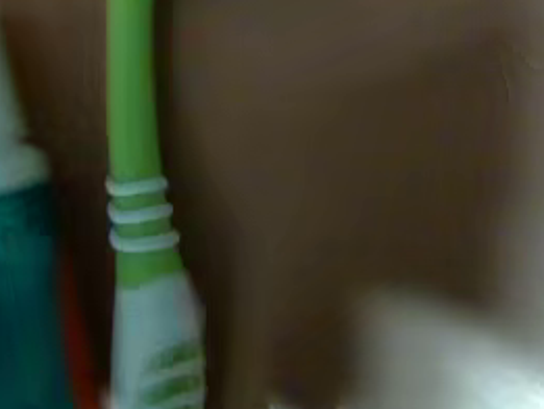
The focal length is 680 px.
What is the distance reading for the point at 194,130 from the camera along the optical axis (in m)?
0.092

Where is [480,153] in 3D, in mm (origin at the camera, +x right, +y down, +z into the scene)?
(27, -7, 89)

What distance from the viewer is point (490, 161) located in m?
0.089

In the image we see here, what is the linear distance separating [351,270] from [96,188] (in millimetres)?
37

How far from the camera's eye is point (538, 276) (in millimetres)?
92

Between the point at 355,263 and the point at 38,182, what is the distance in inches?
1.71

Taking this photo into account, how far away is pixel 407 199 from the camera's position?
9.1 cm

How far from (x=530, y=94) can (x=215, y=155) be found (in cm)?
4.2

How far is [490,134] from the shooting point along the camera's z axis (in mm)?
88

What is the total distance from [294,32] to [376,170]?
2.1 cm

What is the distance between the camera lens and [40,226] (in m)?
0.084

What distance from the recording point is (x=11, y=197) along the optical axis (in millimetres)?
80

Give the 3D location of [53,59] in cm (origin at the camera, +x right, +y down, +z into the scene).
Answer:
(-2.9, -1.9, 9.1)

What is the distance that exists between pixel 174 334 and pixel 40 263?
19mm

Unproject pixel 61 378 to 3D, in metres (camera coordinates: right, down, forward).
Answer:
(-0.027, 0.022, 0.087)

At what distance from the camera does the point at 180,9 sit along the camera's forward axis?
8.8 centimetres

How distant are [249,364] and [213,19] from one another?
49 millimetres

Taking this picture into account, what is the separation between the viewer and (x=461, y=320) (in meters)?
0.095
